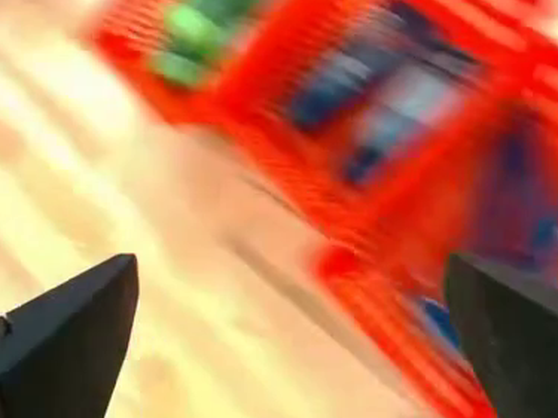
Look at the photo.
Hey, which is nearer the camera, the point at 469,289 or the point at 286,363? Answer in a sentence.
Between the point at 469,289 and the point at 286,363, the one closer to the camera is the point at 469,289.
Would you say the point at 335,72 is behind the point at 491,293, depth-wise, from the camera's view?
yep
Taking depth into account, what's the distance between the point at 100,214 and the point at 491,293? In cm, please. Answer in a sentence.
Going straight from the point at 100,214 to the point at 491,293 covers 31.0 cm.
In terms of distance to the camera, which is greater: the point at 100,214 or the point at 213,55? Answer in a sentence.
Of the two, the point at 100,214 and the point at 213,55, the farther is the point at 100,214.
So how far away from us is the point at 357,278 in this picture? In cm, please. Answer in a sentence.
From the lens, the point at 357,278 is about 25.5 cm away.
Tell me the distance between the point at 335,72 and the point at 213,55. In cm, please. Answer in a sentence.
The vector from the point at 335,72 to the point at 213,55 has a length of 7.7 cm.
